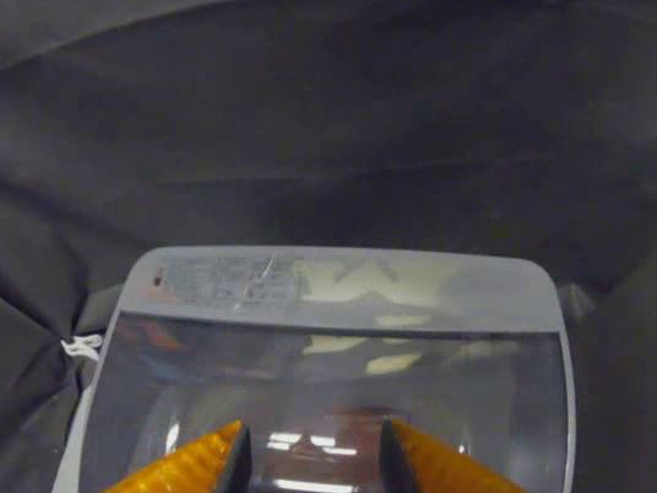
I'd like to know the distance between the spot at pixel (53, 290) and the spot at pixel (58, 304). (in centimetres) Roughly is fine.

6cm.

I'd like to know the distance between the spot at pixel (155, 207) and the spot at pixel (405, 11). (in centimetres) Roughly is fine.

55cm.

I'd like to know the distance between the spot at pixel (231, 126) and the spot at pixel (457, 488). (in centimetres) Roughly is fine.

53cm.

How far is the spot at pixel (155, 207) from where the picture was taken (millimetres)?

669mm.

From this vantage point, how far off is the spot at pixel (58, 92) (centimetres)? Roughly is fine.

41cm.

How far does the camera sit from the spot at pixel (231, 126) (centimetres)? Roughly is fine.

51cm.

